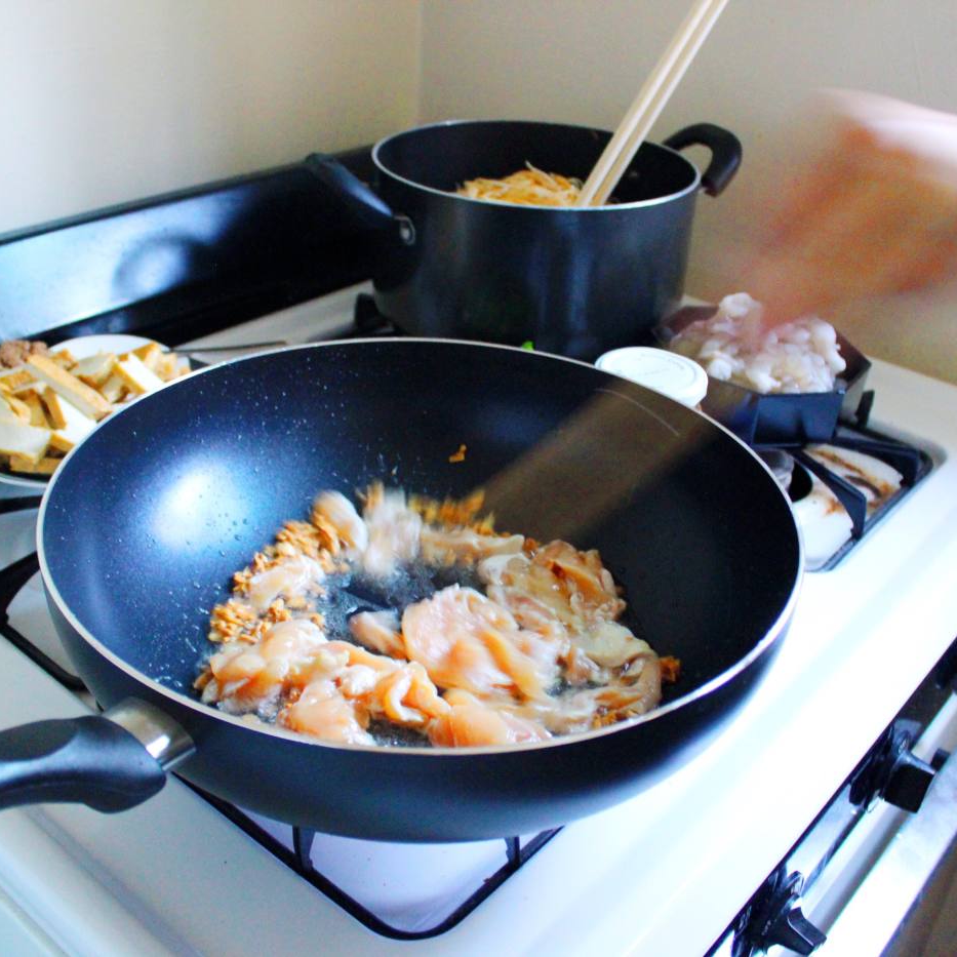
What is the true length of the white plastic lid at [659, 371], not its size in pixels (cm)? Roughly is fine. 7
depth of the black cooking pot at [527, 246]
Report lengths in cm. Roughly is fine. 97
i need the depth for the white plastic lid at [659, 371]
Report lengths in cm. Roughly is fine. 96
